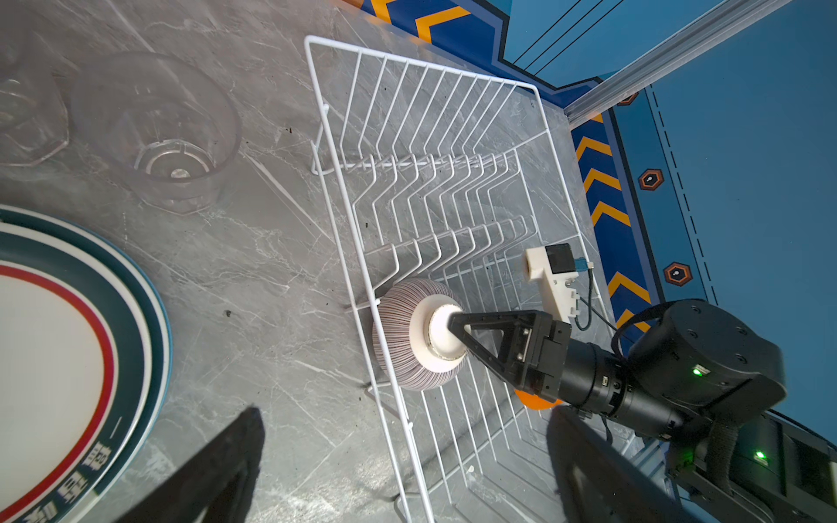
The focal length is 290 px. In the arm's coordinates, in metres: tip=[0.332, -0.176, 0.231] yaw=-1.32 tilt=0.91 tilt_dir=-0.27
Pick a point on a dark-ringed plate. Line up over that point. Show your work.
Dark-ringed plate: pixel (68, 362)
Going straight down, the gripper lands at: (276, 378)
Error right in the image ≈ -0.130 m
Error up in the image ≈ 0.016 m
Image right, in the arm's axes = (cos(yaw), sin(yaw)) = (cos(-1.32), sin(-1.32)) = (0.248, -0.969)
Image up, in the arm's axes = (-sin(yaw), cos(yaw)) = (0.969, 0.248)
Move = error right × image right + error up × image up = -0.130 × (0.248, -0.969) + 0.016 × (0.969, 0.248) = (-0.017, 0.130) m
Goal = tip + move = (0.332, -0.176) + (-0.017, 0.130) = (0.315, -0.046) m
Length of the move = √((-0.017)² + 0.130²) = 0.131 m
Lined up before moving (within 0.02 m)? 0.131 ≥ 0.02, so no
